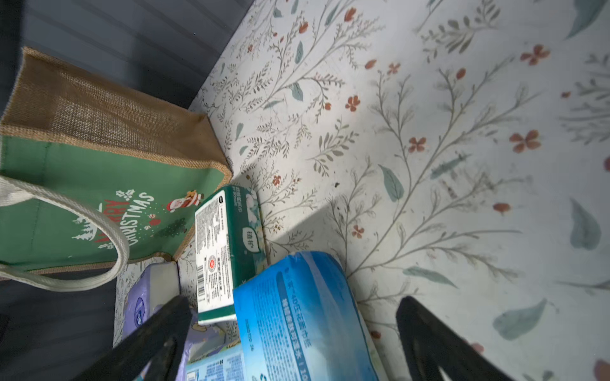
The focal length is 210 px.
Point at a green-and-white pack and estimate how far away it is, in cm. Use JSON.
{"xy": [224, 244], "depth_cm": 24.2}
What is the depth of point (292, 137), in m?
0.279
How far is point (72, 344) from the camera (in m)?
0.631
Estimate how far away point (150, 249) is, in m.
0.389
